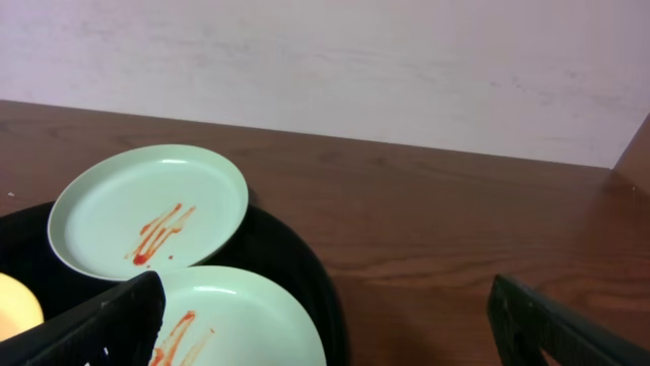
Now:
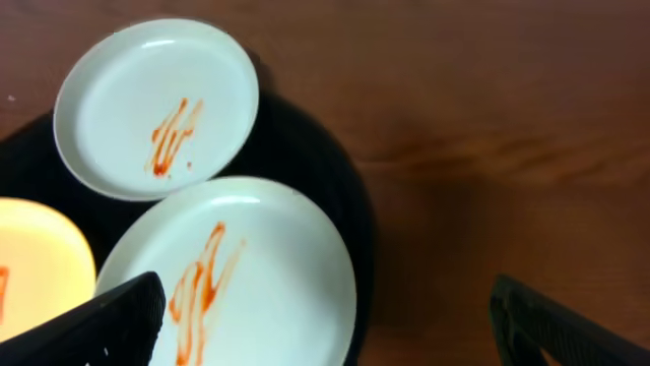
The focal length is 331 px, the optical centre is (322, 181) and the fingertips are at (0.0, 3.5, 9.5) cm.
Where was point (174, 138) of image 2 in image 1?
[161, 234]
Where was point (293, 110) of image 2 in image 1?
[274, 222]
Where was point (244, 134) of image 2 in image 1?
[228, 234]
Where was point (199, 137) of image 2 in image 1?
[185, 235]
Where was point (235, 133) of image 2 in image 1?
[219, 234]
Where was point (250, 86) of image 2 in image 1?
[240, 200]
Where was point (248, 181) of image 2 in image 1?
[229, 271]
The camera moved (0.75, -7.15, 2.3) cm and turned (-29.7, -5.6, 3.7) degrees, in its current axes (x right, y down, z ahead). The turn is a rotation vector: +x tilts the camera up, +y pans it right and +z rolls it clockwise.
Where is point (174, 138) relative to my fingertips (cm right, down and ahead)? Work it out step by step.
In image 1: (161, 234)
Lens distortion: small
Without the rotation = (161, 234) rotated by (29.7, 5.6, -3.7) degrees = (192, 68)
Shift in y = 68 - 138 = -70 px
Pixels from centre = 68 - 181 = -113 px
Depth = (focal length * move down - pixels from centre * move ahead) / shift = (331 * (-7.15) - (-113) * 2.3) / (-70) = (-2366.65 - (-259.9)) / (-70) = -2106.75 / (-70) = 30.1 cm
Right of the camera = (x - centre x) * depth / focal length = (174 - 322) * 30.1 / 331 = -13.5 cm
Down from the camera = (y - centre y) * depth / focal length = (138 - 181) * 30.1 / 331 = -3.9 cm
From the fingertips = (right, down, depth) - fingertips = (-13.5, -3.9, 30.1) - (0.0, 3.5, 9.5) = (-13.5, -7.4, 20.6) cm
Would the fingertips close on that exact spot? no
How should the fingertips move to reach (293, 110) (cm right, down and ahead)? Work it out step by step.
In image 1: (274, 222)
Lens distortion: small
Without the rotation = (274, 222) rotated by (29.7, 5.6, -3.7) degrees = (302, 46)
Shift in y = 46 - 110 = -64 px
Pixels from centre = 46 - 181 = -135 px
Depth = (focal length * move down - pixels from centre * move ahead) / shift = (331 * (-7.15) - (-135) * 2.3) / (-64) = (-2366.65 - (-310.5)) / (-64) = -2056.15 / (-64) = 32.1 cm
Right of the camera = (x - centre x) * depth / focal length = (293 - 322) * 32.1 / 331 = -2.8 cm
Down from the camera = (y - centre y) * depth / focal length = (110 - 181) * 32.1 / 331 = -6.9 cm
From the fingertips = (right, down, depth) - fingertips = (-2.8, -6.9, 32.1) - (0.0, 3.5, 9.5) = (-2.8, -10.4, 22.6) cm
Would the fingertips close on that exact spot? no
